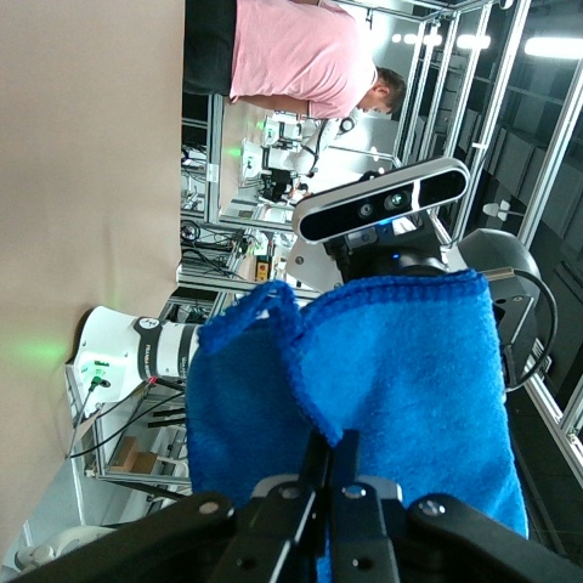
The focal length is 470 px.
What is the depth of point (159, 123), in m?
1.222
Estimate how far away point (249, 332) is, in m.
0.165
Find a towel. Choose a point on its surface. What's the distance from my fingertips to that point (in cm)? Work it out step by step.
Where the fingertips would meet: pixel (333, 474), depth ≈ 16.4 cm
Towel: pixel (396, 364), depth ≈ 16.5 cm
Ahead = object depth - fingertip depth = 16.5 - 16.4 = 0.1 cm
Right of the fingertips ≈ 2.2 cm
Down from the fingertips ≈ -3.8 cm
Straight-line distance = sqrt(ahead^2 + right^2 + down^2) = sqrt(0.1^2 + 2.2^2 + (-3.8)^2) = 4.4 cm
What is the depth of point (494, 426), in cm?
16.9
